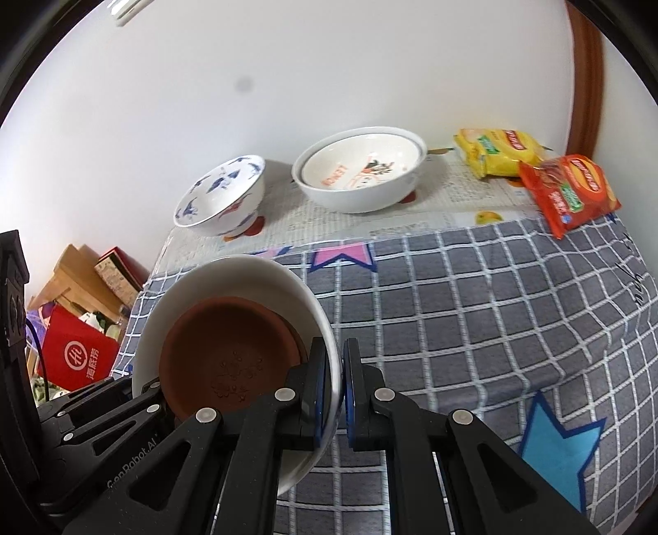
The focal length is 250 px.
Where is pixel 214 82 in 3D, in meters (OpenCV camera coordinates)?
(-0.204, -0.337, 0.299)

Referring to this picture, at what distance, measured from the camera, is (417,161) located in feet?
1.00

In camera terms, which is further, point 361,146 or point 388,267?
point 361,146

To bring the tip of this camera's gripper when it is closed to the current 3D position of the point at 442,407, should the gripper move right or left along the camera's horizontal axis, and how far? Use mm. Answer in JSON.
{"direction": "right", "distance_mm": 89}

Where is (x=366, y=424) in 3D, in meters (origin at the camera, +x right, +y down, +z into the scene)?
(0.010, 0.044, 0.068)

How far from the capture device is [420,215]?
31.0 centimetres

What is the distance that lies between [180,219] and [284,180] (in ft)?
0.70

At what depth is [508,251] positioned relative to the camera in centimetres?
24.7

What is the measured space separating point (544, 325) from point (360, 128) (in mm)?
411

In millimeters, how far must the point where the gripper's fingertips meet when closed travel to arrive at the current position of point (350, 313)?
137

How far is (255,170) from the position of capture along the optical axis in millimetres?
406

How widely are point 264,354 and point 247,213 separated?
295mm

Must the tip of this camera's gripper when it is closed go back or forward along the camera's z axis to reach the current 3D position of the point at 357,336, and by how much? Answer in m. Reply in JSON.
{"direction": "forward", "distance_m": 0.119}

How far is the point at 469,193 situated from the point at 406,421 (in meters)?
0.36

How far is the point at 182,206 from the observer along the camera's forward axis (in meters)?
0.39

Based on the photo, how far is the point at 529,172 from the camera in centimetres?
25.1

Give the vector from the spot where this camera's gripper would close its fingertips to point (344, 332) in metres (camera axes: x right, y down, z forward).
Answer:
(0.009, 0.016, 0.126)

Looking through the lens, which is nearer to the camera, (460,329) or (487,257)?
(460,329)

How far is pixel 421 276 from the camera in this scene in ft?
0.87

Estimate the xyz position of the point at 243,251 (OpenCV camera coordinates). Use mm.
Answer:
(-140, -44, 373)

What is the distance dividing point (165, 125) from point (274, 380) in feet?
1.68

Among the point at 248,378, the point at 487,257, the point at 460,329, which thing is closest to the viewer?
the point at 248,378

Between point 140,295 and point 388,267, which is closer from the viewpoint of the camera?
point 388,267

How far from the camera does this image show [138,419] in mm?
68

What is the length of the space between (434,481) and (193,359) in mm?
119

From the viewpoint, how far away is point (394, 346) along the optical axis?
0.23 metres

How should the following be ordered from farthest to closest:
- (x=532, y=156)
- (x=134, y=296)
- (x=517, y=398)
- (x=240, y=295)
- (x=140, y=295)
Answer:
(x=134, y=296) → (x=140, y=295) → (x=532, y=156) → (x=517, y=398) → (x=240, y=295)
